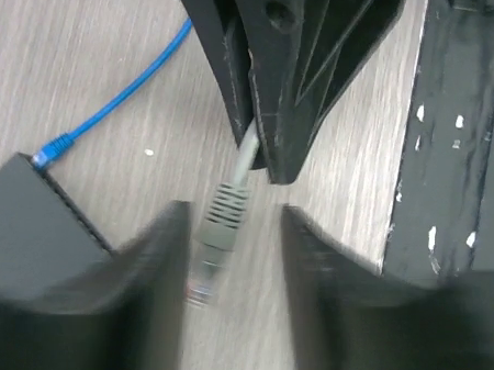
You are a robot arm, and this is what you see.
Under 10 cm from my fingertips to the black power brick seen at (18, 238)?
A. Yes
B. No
B. No
